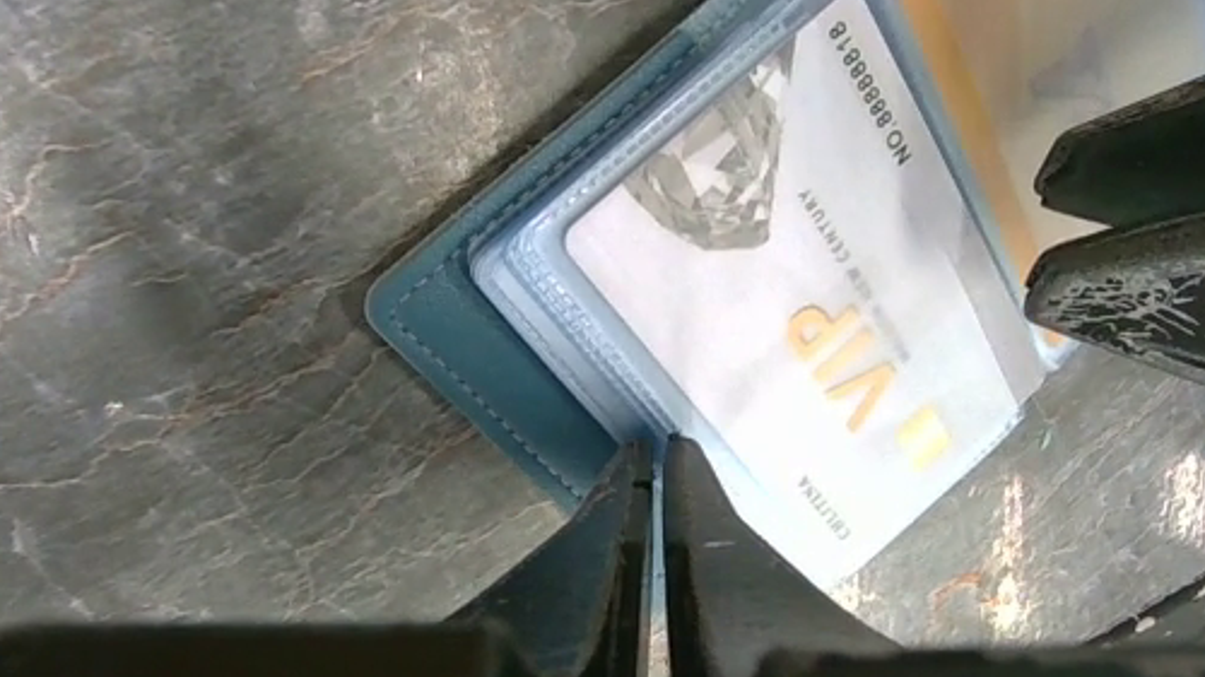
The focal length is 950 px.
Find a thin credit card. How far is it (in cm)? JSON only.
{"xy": [794, 256], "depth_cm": 14.5}
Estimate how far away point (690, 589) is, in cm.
8.9
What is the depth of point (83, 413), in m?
0.116
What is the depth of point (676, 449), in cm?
14.0
